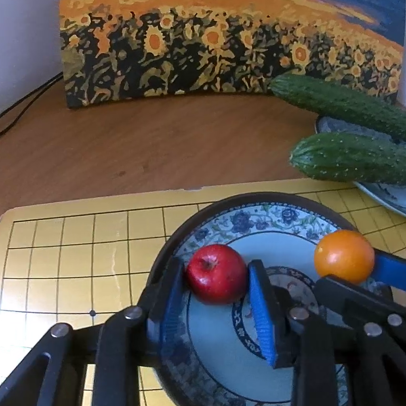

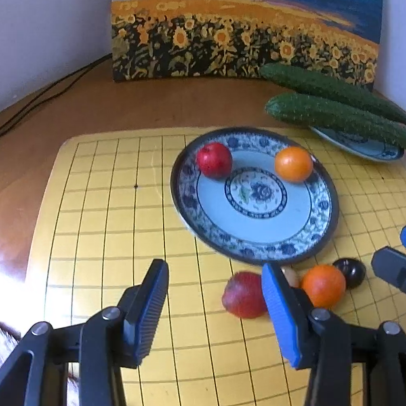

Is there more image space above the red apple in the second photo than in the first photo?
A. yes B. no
B
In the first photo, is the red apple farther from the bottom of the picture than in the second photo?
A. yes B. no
B
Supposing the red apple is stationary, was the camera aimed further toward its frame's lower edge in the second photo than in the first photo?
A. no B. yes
B
